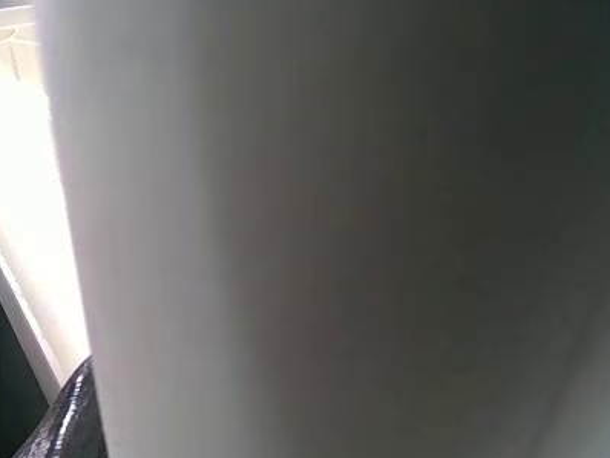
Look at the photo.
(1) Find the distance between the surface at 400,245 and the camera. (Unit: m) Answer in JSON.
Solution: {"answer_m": 0.047}
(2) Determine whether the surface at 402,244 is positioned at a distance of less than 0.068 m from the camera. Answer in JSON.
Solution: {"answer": true}
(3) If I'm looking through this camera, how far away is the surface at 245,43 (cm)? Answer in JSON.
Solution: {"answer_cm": 4.3}
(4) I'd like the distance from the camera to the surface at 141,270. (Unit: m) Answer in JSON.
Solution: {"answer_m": 0.052}
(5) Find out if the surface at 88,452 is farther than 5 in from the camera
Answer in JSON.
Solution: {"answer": false}
